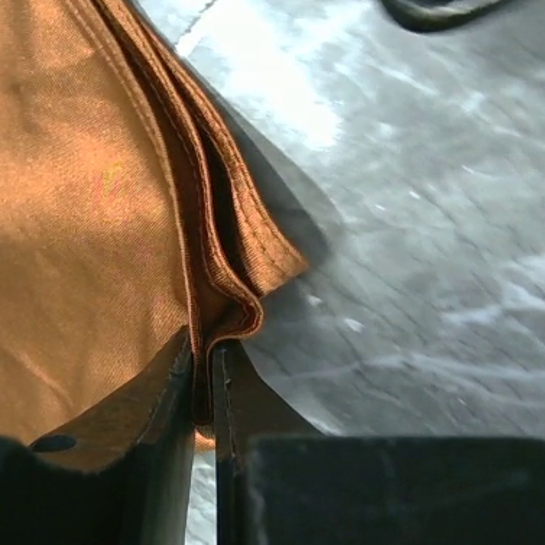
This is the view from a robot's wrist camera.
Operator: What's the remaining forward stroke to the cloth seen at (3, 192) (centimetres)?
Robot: 5.5 centimeters
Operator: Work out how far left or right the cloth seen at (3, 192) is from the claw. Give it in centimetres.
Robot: 6.7 centimeters to the left
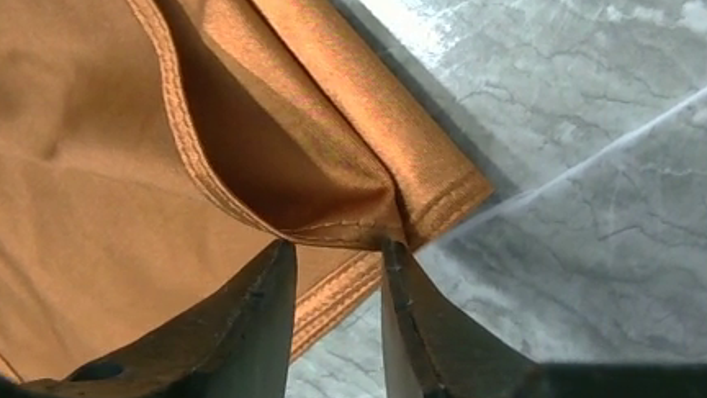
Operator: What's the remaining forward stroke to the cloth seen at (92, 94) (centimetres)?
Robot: 6.5 centimeters
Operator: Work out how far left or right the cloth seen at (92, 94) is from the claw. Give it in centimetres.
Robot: 7.8 centimeters to the left
